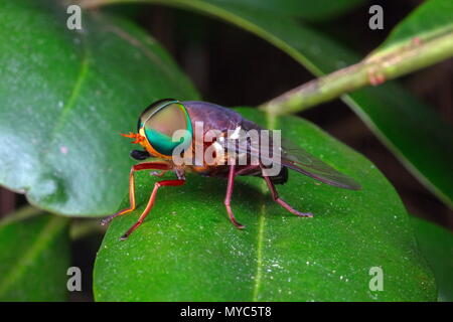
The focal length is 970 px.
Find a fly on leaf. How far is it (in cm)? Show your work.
Location: (216, 153)
Edge pixels: (124, 135), (359, 185)
Apparent span = √((359 - 124)² + (185 - 135)²) = 240 px
Actual span ≈ 1.6 cm
Depth = focal length × actual span / apparent span = 970 × 1.6 / 240 = 6.5 cm
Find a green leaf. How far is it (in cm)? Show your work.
Location: (269, 238)
Edge pixels: (100, 251), (408, 226)
Apparent span = √((408 - 100)² + (251 - 226)²) = 309 px
Actual span ≈ 1.9 cm
Depth = focal length × actual span / apparent span = 970 × 1.9 / 309 = 6.0 cm
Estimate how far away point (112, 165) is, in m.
0.075
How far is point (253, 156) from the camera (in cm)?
6.6
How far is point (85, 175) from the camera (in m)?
0.073
